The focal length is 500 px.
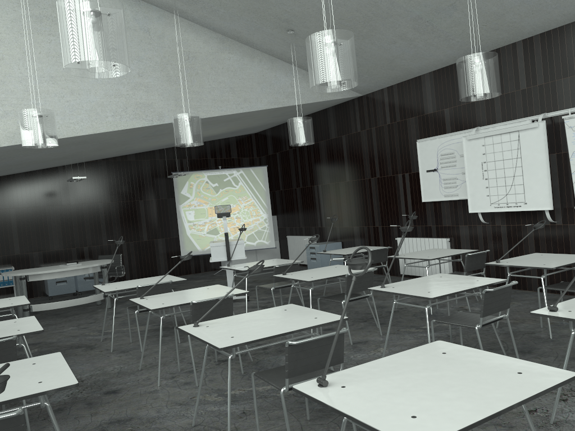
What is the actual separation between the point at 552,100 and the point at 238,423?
17.5 feet

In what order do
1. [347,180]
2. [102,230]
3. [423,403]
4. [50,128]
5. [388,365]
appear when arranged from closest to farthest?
[423,403] < [388,365] < [50,128] < [347,180] < [102,230]

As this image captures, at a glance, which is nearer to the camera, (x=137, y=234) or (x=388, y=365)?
(x=388, y=365)

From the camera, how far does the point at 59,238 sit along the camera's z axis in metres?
9.90

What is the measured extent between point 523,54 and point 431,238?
9.58 ft

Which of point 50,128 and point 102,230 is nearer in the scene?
point 50,128

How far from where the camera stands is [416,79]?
7897 mm

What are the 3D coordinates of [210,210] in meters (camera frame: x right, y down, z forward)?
(-1.63, -0.11, 10.60)

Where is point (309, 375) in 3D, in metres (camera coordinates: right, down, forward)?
(0.13, 0.93, 2.91)

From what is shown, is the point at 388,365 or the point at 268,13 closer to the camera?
the point at 388,365

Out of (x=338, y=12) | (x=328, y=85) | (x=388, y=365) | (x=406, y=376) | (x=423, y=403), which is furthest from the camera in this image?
(x=338, y=12)

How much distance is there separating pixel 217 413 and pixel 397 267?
18.6 feet

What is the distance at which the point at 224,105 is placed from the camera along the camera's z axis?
750 cm

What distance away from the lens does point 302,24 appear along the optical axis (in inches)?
272

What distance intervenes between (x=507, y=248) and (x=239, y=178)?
5740mm

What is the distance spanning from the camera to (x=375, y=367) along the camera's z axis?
2212 millimetres

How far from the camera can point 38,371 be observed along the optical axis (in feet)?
8.45

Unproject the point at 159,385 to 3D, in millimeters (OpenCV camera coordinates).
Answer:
(-1061, 1405, 4119)

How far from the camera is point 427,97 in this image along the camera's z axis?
774cm

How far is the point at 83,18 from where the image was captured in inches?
104

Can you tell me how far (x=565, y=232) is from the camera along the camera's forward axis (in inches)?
240

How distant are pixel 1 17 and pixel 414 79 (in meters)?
5.81

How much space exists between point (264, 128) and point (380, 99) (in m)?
3.74
